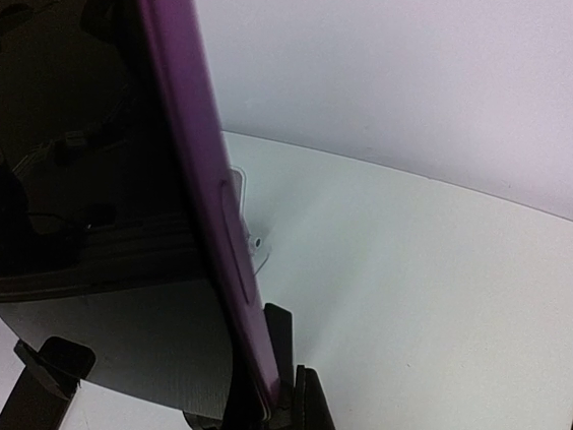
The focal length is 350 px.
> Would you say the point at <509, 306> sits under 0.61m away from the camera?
yep
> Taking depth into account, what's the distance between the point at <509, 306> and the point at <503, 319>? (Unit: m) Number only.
0.020
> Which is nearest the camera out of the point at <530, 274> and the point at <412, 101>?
point at <530, 274>
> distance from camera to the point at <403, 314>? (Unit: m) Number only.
0.317
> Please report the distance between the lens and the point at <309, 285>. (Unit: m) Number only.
0.357
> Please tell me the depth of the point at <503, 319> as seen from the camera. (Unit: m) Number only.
0.294
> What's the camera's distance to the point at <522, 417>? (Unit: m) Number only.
0.215
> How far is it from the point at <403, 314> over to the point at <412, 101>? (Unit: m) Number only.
0.303
